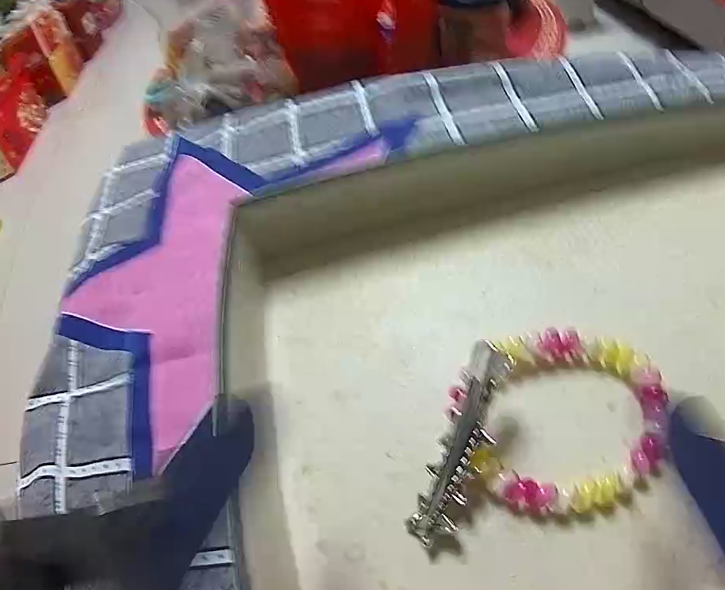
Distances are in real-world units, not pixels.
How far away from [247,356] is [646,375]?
0.14 m

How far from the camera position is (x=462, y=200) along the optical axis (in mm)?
197

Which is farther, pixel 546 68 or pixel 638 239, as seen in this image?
pixel 546 68

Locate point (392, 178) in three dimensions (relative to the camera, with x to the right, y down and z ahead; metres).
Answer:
(0.011, -0.046, 0.190)

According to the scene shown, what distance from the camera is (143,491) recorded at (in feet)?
0.26

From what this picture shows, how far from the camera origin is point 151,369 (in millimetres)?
195

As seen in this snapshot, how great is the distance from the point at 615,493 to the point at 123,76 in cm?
227.4

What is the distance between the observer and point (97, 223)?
10.26 inches

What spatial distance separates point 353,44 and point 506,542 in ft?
1.78

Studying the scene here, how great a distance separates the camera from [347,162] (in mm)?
251

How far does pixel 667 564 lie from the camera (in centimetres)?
10.9

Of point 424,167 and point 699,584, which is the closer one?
point 699,584

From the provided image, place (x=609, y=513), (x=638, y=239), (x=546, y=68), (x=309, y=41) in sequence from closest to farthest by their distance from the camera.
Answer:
1. (x=609, y=513)
2. (x=638, y=239)
3. (x=546, y=68)
4. (x=309, y=41)

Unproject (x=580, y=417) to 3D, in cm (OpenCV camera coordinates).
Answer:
(6.9, 4.1, 14.4)

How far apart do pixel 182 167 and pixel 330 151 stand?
93 millimetres

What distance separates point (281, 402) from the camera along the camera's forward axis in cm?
17.4

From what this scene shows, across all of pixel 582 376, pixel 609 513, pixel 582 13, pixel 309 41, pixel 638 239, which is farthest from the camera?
pixel 582 13

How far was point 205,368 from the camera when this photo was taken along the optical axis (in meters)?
0.19

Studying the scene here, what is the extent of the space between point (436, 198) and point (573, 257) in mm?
61

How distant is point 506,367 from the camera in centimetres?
15.5

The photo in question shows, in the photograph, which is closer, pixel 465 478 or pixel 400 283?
pixel 465 478

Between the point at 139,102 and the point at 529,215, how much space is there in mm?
1812

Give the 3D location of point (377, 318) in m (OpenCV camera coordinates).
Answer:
(0.006, 0.009, 0.186)
